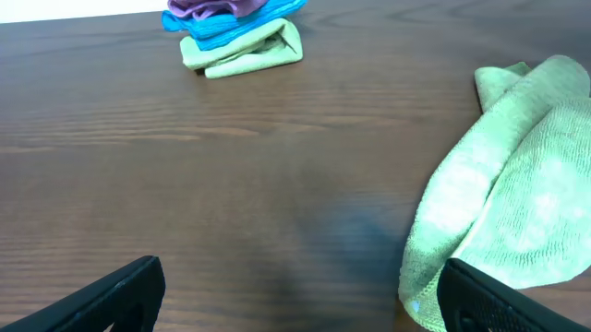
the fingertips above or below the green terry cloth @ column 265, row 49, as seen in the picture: Below.
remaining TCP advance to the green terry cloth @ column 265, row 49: 0.35 metres.
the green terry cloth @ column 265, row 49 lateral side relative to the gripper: Left.
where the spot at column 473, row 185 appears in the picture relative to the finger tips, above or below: Above.
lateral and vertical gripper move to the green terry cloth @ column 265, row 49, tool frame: Left 0.04 metres and up 0.04 metres.
